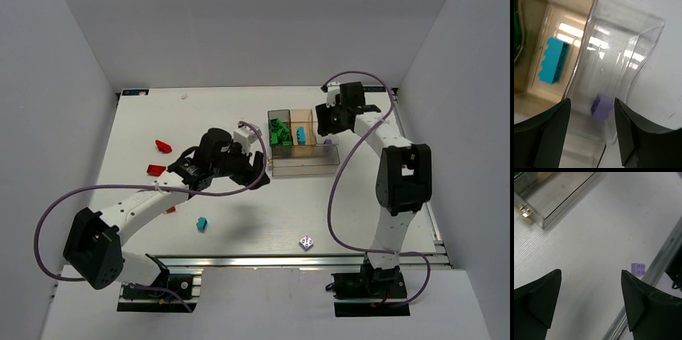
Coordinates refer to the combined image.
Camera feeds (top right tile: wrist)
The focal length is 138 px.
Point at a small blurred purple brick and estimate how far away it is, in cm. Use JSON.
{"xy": [601, 107], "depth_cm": 19.7}
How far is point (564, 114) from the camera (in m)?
0.122
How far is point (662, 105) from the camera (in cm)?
22.9
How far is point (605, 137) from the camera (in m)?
0.180
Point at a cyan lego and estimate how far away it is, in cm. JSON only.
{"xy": [554, 65], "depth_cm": 18.7}
